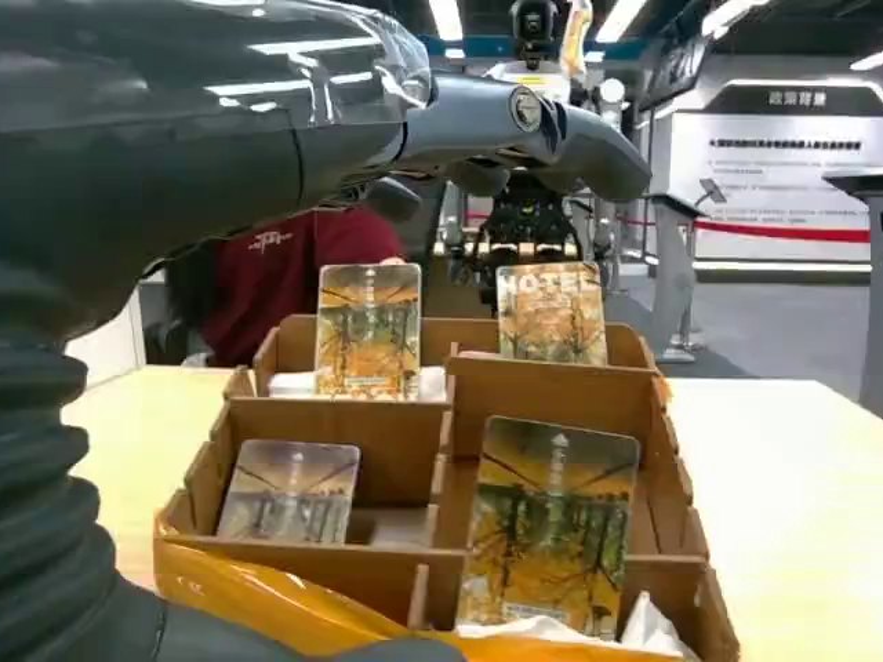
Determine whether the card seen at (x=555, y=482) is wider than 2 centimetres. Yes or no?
yes
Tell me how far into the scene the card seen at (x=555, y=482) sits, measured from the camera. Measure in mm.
Roughly 204 millimetres from the viewpoint.
